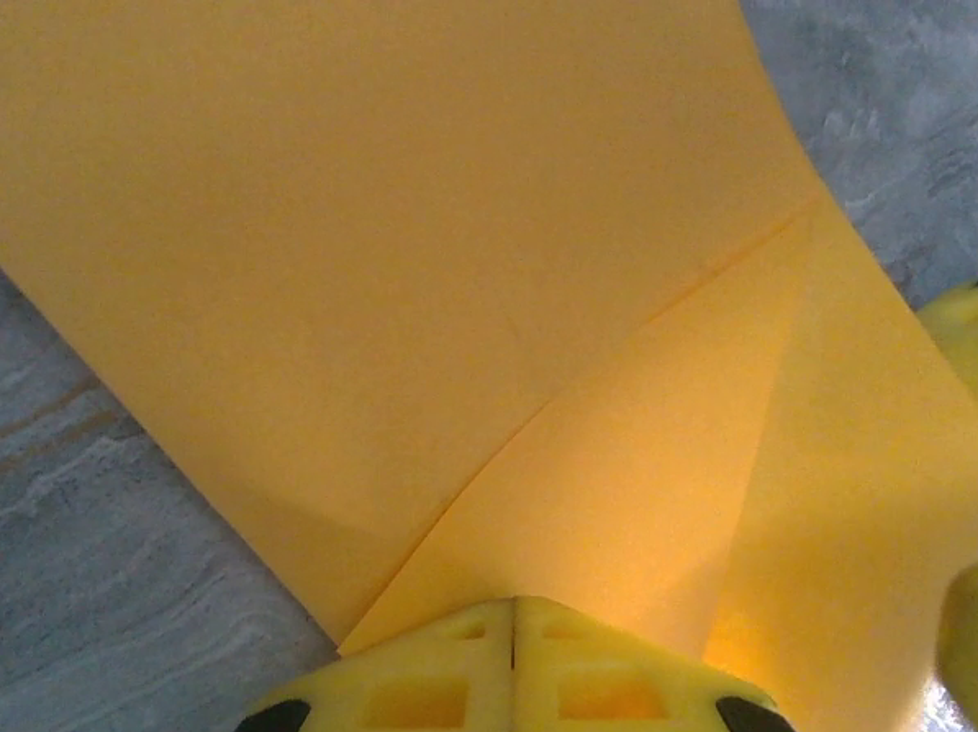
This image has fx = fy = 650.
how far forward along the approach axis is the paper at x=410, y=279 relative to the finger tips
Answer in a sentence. The axial distance from the jaws to the paper at x=410, y=279 is 0.6 centimeters.
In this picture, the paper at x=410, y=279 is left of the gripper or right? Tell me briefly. Measured against the claw, the paper at x=410, y=279 lies left.
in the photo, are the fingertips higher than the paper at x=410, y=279 No.
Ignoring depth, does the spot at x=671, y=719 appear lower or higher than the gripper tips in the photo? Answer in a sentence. In the photo, the spot at x=671, y=719 appears lower than the gripper tips.
